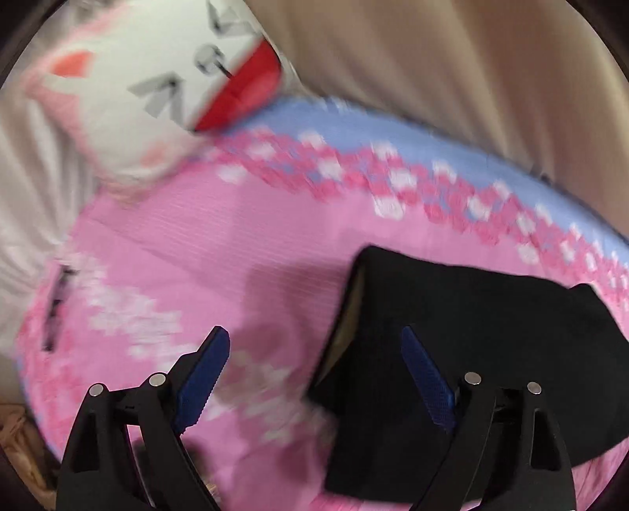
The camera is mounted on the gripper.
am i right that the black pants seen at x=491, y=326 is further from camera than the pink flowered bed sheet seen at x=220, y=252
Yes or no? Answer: no
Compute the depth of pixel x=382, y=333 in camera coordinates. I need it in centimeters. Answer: Roughly 16.0 cm from the viewpoint.
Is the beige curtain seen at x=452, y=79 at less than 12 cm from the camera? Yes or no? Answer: no
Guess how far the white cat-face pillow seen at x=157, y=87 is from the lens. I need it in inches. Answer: It's 7.4 in away.
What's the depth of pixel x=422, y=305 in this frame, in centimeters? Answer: 16.8 cm.
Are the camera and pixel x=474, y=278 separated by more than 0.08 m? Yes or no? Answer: yes
